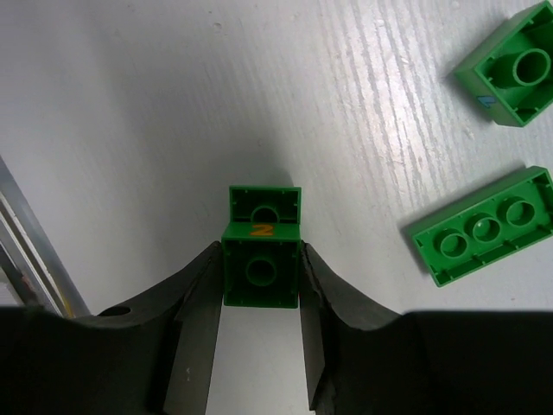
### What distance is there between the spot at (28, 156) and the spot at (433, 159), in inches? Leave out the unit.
8.1

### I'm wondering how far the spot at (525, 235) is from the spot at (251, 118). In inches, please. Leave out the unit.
5.6

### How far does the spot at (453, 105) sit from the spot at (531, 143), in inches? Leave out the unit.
1.6

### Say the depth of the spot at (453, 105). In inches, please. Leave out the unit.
6.0

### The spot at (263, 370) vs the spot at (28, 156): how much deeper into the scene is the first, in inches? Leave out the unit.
1.1

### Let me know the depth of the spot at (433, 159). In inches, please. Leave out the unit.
6.3

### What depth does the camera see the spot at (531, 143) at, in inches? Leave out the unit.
6.1

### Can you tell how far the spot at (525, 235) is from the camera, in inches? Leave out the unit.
6.3

